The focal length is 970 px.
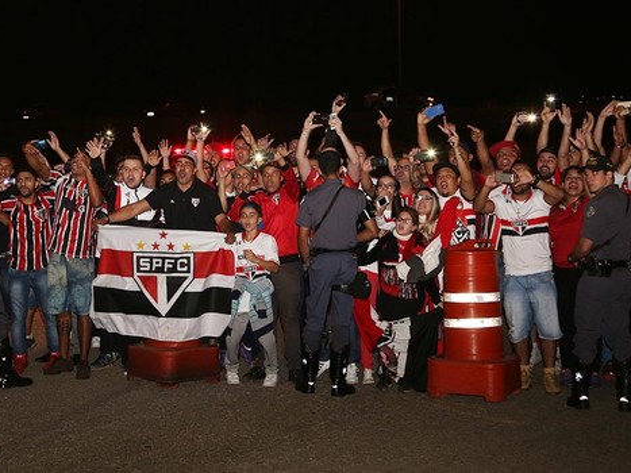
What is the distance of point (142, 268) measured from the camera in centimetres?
940

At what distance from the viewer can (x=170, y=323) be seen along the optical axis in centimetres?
929

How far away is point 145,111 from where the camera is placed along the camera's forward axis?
114 ft

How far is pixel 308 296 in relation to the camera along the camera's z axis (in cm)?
901

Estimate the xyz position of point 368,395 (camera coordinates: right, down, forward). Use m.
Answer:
(0.47, 1.41, 8.62)

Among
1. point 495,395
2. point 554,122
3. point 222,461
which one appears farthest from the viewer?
point 554,122

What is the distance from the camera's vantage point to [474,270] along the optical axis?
833 cm

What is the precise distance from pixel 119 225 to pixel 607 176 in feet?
15.5

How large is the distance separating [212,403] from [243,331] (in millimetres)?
1123

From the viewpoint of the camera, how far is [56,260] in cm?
981

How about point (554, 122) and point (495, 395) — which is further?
point (554, 122)

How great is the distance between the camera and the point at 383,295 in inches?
357

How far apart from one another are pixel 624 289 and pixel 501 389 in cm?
128

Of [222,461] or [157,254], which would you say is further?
[157,254]

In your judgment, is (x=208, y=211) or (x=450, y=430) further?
(x=208, y=211)

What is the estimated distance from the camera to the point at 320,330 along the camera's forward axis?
8.88 meters

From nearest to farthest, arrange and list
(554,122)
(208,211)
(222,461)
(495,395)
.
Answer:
(222,461) < (495,395) < (208,211) < (554,122)

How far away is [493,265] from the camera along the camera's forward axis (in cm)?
841

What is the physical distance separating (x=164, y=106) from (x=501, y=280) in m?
25.6

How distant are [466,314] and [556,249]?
1306 millimetres

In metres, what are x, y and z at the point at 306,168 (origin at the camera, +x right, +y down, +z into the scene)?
(-0.10, -0.69, 9.76)

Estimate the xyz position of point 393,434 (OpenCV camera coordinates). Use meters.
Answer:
(0.57, 1.45, 7.14)

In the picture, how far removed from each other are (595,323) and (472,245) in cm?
120
